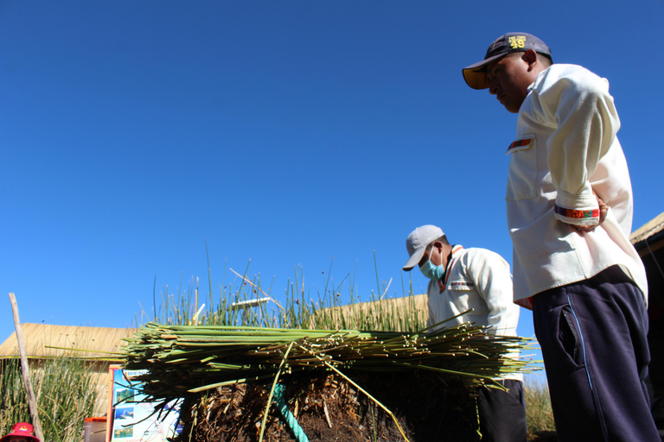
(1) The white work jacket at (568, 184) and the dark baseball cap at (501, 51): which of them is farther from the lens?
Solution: dark baseball cap
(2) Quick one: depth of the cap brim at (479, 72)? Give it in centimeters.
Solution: 175.3
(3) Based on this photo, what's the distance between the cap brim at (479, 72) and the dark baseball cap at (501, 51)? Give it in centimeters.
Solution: 12.1
